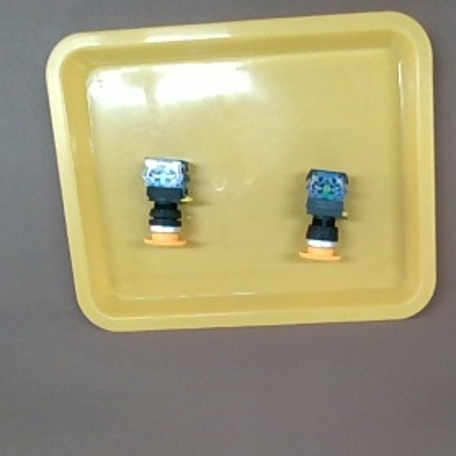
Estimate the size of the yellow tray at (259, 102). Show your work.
Actual size ≈ 33.5 cm
Opposite edges: (62, 186), (432, 162)
Size in the image = √((432 - 62)² + (186 - 162)²) = 371 px
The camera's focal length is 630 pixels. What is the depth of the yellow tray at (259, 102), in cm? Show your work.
Depth = focal length · actual size / size in the image = 630 · 33.5 / 371 = 56.9 cm
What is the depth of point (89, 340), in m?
0.630
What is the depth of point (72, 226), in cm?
58.3
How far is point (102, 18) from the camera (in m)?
0.563
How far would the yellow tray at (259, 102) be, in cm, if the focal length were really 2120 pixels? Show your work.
Depth = focal length · actual size / size in the image = 2120 · 33.5 / 371 = 191.4 cm
